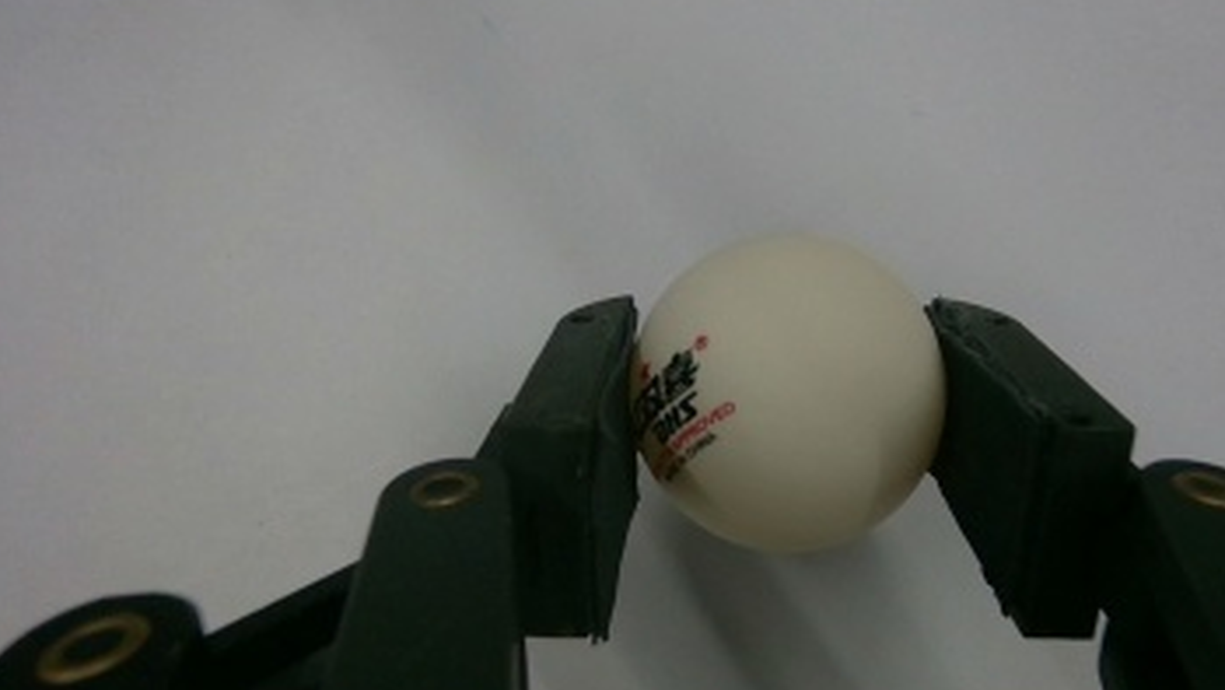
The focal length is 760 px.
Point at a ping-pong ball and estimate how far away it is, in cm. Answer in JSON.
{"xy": [785, 383], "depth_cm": 6.9}
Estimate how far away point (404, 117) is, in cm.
14.6
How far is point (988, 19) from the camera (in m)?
0.169
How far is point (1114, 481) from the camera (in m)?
0.069
